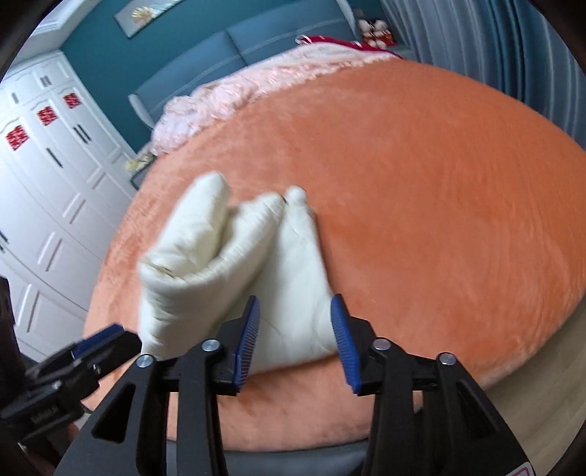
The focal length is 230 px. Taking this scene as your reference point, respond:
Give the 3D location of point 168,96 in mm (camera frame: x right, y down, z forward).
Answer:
(-988, -1177, 1301)

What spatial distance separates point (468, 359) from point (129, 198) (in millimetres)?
2230

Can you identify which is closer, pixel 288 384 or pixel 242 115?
pixel 288 384

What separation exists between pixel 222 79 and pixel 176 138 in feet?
1.678

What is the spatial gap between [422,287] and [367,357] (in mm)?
188

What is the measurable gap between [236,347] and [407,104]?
0.672 metres

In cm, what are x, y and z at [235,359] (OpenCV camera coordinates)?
(-1.9, 3.8, 6.8)

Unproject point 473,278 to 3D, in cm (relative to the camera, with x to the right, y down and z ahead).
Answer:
(20.3, 3.7, 19.5)

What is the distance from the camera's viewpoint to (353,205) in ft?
1.095

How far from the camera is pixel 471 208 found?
24.2cm

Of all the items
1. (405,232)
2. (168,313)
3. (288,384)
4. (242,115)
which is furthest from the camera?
(242,115)

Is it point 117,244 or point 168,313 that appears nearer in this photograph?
point 168,313

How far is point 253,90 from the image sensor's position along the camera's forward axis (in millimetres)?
1097

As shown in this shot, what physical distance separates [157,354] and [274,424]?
14.4cm

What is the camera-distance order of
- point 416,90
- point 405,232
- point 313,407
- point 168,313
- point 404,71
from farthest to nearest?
point 404,71 > point 416,90 > point 405,232 > point 313,407 > point 168,313

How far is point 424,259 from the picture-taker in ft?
0.774

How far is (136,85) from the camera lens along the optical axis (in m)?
1.214

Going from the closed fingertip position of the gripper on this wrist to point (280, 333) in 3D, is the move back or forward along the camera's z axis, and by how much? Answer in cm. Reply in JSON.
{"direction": "forward", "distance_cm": 8.2}

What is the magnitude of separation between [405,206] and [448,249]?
93mm

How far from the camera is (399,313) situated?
0.215 m

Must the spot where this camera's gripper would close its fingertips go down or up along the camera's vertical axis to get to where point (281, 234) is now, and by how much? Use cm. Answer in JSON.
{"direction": "up", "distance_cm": 5.0}

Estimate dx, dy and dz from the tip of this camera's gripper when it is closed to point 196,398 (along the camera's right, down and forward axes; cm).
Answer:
(-2.8, 0.6, -8.1)

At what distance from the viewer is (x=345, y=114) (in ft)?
1.799

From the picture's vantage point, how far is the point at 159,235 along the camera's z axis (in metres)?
0.567

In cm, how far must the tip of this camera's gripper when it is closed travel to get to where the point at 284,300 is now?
9.9

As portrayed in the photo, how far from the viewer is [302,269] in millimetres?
239

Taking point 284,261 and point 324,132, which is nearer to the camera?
point 284,261
